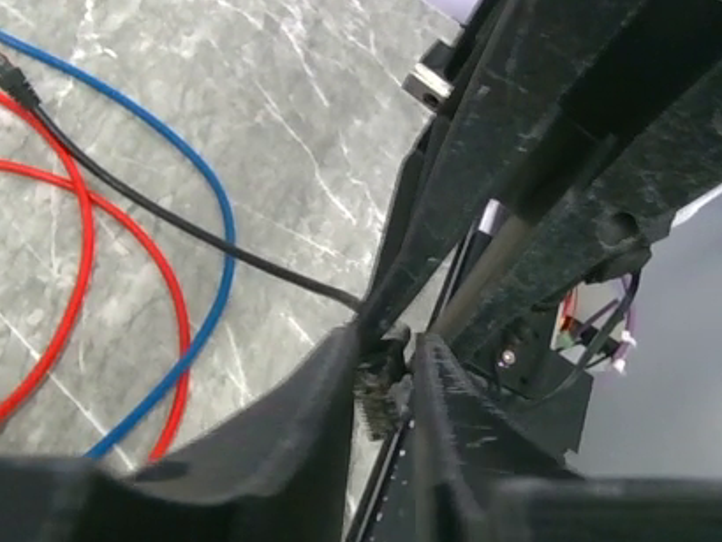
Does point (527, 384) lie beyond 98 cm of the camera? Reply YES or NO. NO
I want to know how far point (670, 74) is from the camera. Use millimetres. 136 mm
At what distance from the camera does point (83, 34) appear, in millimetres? 476 mm
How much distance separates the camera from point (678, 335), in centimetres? 57.3 cm
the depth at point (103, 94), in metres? 0.460 m
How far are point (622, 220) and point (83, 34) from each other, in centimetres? 43.7 cm
